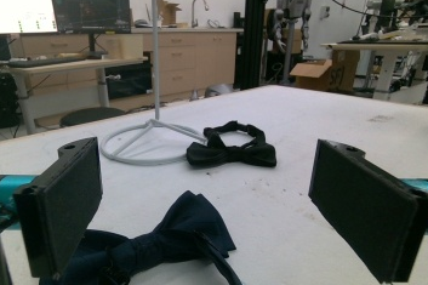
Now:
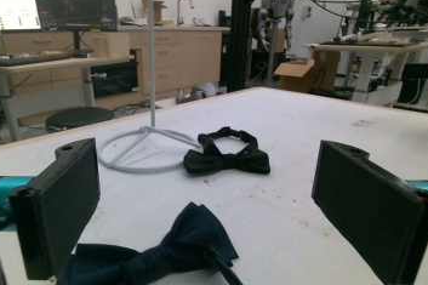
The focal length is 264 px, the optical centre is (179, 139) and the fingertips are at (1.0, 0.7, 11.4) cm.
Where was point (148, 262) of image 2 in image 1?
[137, 249]
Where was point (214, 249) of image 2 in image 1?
[206, 237]
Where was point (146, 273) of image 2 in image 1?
[135, 260]
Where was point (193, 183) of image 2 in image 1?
[195, 175]
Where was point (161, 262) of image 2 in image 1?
[152, 249]
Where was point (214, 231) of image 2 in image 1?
[210, 220]
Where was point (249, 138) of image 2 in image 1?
[256, 132]
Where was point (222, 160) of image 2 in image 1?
[226, 153]
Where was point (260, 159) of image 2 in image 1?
[266, 151]
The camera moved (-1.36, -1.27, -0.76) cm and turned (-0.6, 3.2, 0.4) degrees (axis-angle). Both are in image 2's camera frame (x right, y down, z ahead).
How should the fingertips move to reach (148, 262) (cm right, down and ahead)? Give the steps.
Match in image 1: (137, 249)
Lens distortion: small
With the camera's turn undone = (137, 249) rotated by (0.6, -3.2, -0.4) degrees = (123, 247)
Disparity in x = 123 − 148 = -25 px
Pixels from centre = 123 − 179 = -56 px
Depth = (focal length × move right − pixels from centre × move ahead) ÷ disparity = (264 × (-1.36) − (-56) × (-0.76)) ÷ (-25) = (-359.04 − 42.56) ÷ (-25) = -401.6 ÷ (-25) = 16.1 cm
Right of the camera = (x − centre x) × depth ÷ focal length = (148 − 179) × 16.1 ÷ 264 = -1.9 cm
Down from the camera = (y − centre y) × depth ÷ focal length = (262 − 139) × 16.1 ÷ 264 = 7.5 cm
From the fingertips = (right, down, depth) − fingertips = (-1.9, 7.5, 16.1) − (1.0, 0.7, 11.4) = (-2.9, 6.8, 4.7) cm
Between the fingers? no
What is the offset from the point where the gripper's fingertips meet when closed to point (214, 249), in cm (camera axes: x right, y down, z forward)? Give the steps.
Match in image 1: (206, 237)
Lens distortion: small
With the camera's turn undone = (206, 237) rotated by (0.6, -3.2, -0.4) degrees = (192, 233)
Disparity in x = 192 − 214 = -22 px
Pixels from centre = 192 − 179 = 13 px
Depth = (focal length × move right − pixels from centre × move ahead) ÷ disparity = (264 × (-1.36) − 13 × (-0.76)) ÷ (-22) = (-359.04 − (-9.88)) ÷ (-22) = -349.16 ÷ (-22) = 15.9 cm
Right of the camera = (x − centre x) × depth ÷ focal length = (214 − 179) × 15.9 ÷ 264 = 2.1 cm
Down from the camera = (y − centre y) × depth ÷ focal length = (249 − 139) × 15.9 ÷ 264 = 6.6 cm
From the fingertips = (right, down, depth) − fingertips = (2.1, 6.6, 15.9) − (1.0, 0.7, 11.4) = (1.1, 5.9, 4.5) cm
Between the fingers? no
